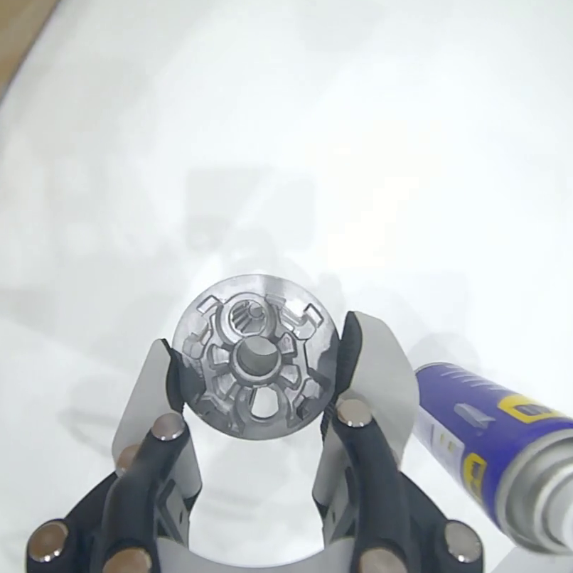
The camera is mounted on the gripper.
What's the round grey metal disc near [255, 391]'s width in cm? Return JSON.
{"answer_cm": 5.3}
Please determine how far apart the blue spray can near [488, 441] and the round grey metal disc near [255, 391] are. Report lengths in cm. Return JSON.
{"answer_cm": 8.3}
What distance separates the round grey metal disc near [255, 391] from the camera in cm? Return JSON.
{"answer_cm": 11.3}
